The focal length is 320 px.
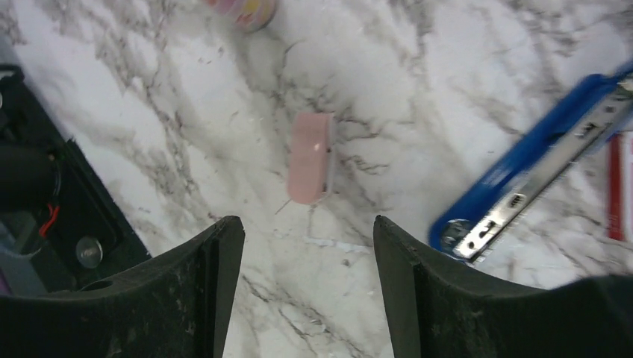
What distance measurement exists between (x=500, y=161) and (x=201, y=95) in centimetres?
23.3

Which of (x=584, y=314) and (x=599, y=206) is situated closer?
(x=584, y=314)

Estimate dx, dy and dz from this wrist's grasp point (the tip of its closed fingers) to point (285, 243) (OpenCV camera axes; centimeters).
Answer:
(-2.1, 3.2, 11.2)

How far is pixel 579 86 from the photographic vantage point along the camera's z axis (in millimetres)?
203

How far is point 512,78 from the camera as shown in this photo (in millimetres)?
214

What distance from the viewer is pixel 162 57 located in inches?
10.85

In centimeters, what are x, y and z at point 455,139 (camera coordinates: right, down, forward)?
(9.6, -2.9, 22.5)

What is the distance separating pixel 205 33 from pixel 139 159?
4.91 inches

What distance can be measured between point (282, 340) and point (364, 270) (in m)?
0.09

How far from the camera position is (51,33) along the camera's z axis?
0.991 ft

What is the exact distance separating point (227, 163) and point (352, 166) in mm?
104

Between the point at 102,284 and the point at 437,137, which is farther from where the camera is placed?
the point at 437,137

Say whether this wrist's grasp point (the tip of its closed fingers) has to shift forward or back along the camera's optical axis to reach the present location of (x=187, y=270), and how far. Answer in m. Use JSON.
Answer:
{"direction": "back", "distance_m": 0.062}

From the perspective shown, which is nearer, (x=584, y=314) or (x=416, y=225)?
(x=584, y=314)

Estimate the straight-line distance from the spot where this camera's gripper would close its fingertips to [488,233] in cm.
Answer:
12.0

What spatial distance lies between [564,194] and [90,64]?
398 mm

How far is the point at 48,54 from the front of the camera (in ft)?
1.00

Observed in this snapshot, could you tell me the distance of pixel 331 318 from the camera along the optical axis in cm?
25.7

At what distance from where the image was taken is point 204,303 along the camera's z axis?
0.325 ft

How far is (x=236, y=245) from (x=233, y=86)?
0.546ft

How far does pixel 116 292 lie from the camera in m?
0.06

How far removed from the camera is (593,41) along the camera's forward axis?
0.20 meters

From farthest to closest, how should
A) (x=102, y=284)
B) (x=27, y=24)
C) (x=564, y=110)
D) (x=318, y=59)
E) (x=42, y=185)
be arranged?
(x=27, y=24)
(x=42, y=185)
(x=318, y=59)
(x=564, y=110)
(x=102, y=284)

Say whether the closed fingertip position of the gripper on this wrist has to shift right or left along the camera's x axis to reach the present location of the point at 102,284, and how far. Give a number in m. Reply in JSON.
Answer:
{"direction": "left", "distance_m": 0.043}

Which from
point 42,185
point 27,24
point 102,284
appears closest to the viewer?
point 102,284

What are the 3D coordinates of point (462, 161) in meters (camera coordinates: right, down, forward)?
(0.101, -0.014, 0.225)

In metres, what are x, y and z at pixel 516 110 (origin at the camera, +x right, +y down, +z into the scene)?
(0.132, -0.047, 0.215)
